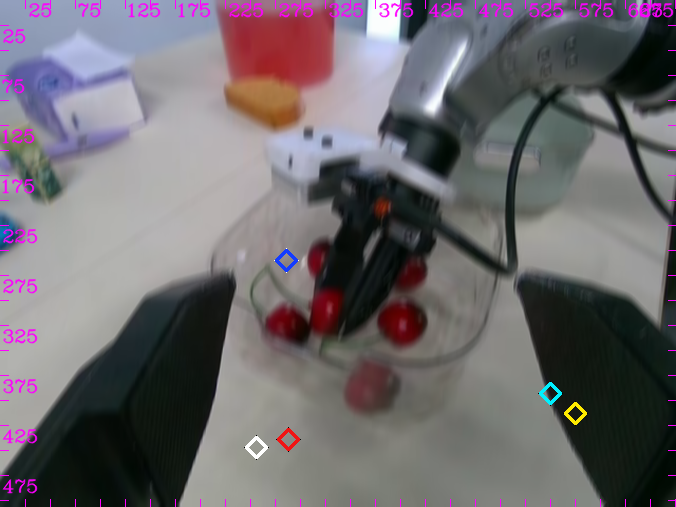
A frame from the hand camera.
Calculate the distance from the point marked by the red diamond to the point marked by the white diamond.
approx 1.8 cm
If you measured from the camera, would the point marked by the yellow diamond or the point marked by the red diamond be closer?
The point marked by the yellow diamond is the nearer one.
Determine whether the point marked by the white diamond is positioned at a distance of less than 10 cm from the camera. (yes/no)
no
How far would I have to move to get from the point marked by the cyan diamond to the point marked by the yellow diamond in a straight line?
Around 1.0 cm.
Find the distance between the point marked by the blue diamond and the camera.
32.9 cm.
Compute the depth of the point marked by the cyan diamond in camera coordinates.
About 8.7 cm.
